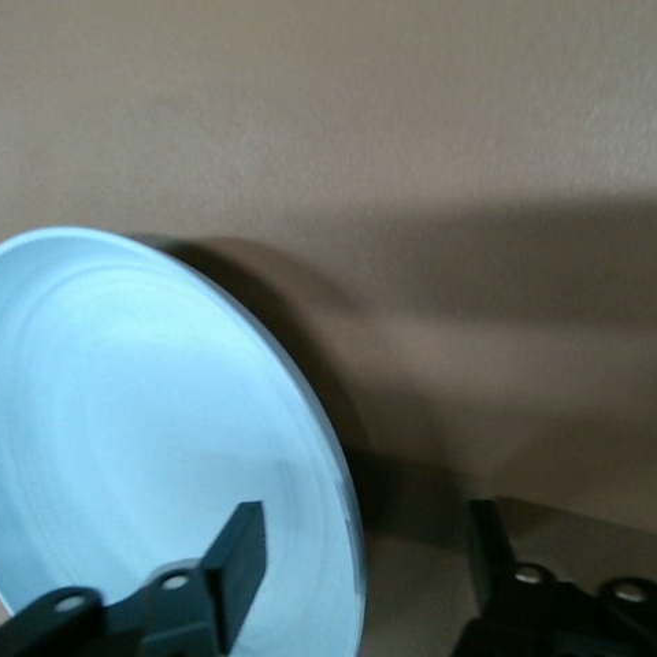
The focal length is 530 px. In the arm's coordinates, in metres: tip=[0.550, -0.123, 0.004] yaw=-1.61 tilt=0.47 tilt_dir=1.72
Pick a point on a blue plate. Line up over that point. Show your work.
Blue plate: pixel (123, 426)
Where the gripper would land: (365, 523)
Error right in the image ≈ -0.114 m
Error up in the image ≈ 0.012 m
Image right, in the arm's axes = (cos(yaw), sin(yaw)) = (cos(-1.61), sin(-1.61)) = (-0.039, -0.999)
Image up, in the arm's axes = (-sin(yaw), cos(yaw)) = (0.999, -0.039)
Move = error right * image right + error up * image up = -0.114 * (-0.039, -0.999) + 0.012 * (0.999, -0.039) = (0.016, 0.113) m
New position = tip + move = (0.550, -0.123) + (0.016, 0.113) = (0.566, -0.010) m
Length of the move = sqrt(0.016^2 + 0.113^2) = 0.114 m
Lined up already (within 0.02 m)? 0.114 >= 0.02, so no
